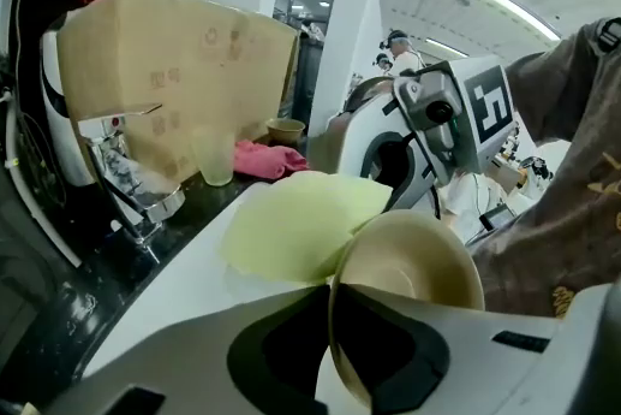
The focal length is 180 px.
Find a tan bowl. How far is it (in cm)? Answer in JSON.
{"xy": [282, 131], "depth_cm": 47.5}
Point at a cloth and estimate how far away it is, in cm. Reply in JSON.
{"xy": [254, 159], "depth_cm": 34.1}
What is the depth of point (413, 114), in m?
0.119
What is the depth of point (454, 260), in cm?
12.6
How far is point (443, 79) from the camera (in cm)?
10.0
